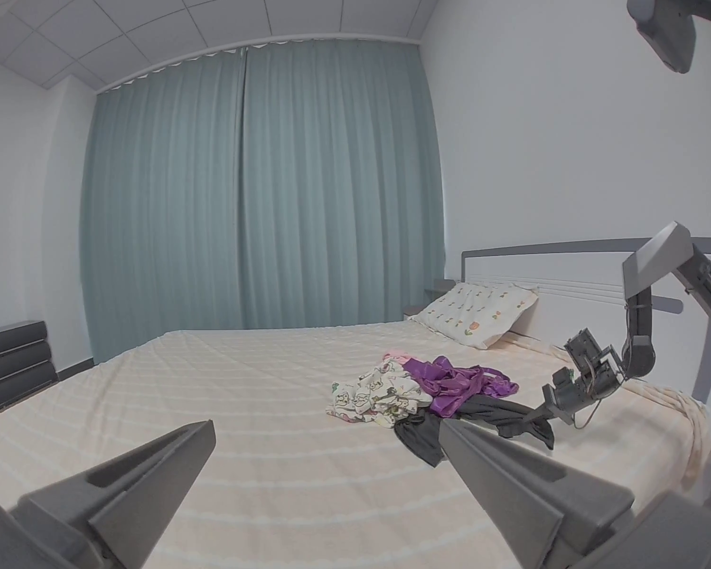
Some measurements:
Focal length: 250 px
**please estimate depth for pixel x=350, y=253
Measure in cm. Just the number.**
187

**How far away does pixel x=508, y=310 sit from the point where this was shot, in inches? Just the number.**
40

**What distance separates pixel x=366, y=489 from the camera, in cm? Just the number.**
33

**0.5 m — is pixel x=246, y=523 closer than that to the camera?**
Yes.

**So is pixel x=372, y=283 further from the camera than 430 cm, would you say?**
No.

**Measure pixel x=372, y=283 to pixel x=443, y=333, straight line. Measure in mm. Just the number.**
797

